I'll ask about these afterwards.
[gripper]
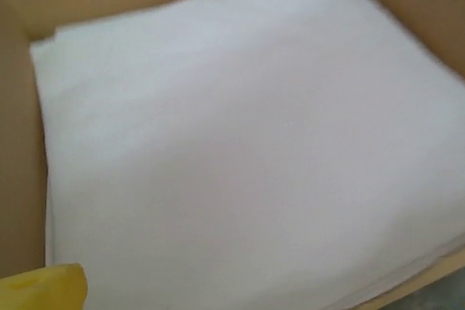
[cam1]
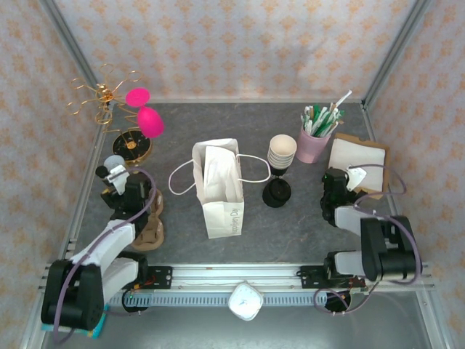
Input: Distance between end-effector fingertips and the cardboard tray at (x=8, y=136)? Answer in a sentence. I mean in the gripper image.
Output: Measured from the fingertips, the cardboard tray at (x=8, y=136) is 13 cm away.
